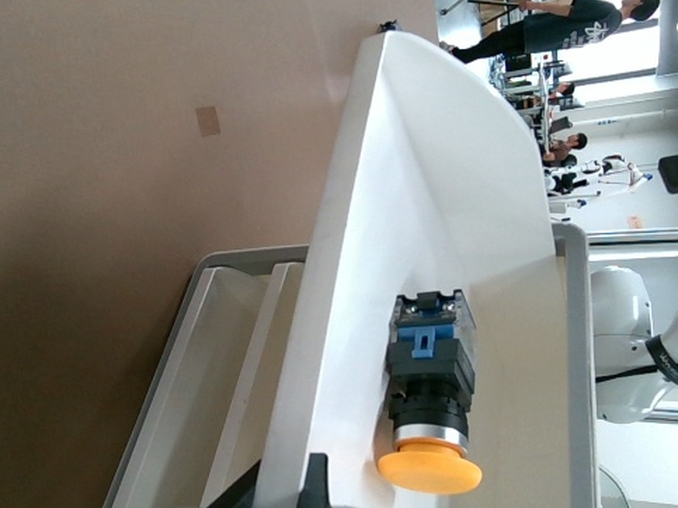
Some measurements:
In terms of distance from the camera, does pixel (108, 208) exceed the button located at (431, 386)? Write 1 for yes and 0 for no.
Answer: 1
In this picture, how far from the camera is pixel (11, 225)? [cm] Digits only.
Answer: 29.1
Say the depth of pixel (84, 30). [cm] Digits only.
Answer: 34.8
